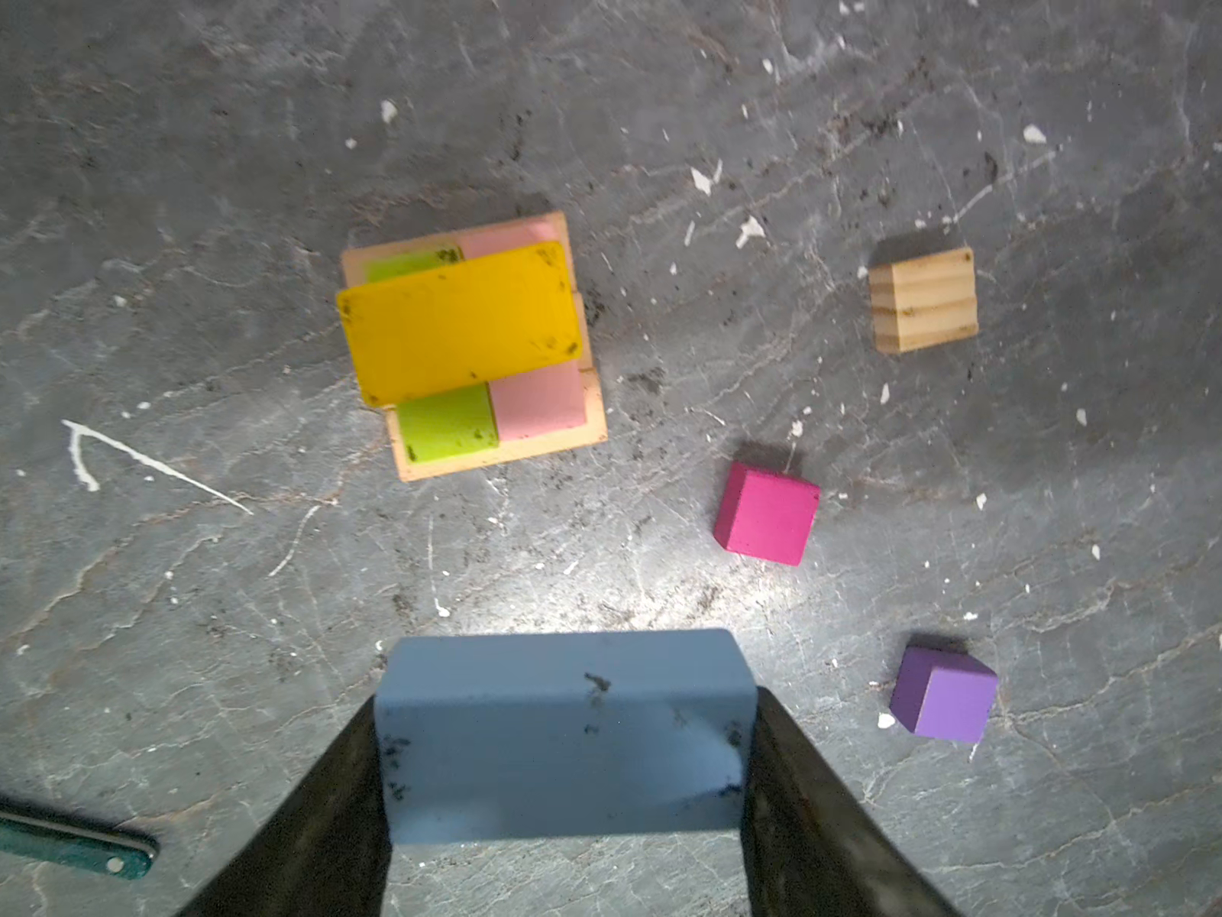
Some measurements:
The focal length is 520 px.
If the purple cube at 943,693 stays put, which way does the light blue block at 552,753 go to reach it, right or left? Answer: right
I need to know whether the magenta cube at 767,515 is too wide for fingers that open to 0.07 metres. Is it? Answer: No
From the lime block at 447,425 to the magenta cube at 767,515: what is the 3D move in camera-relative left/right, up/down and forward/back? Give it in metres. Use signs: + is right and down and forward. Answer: +0.112, +0.031, +0.027
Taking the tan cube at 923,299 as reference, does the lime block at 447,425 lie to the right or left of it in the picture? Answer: left
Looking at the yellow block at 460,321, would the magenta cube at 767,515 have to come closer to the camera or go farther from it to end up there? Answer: closer
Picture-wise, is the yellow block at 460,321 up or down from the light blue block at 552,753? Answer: up
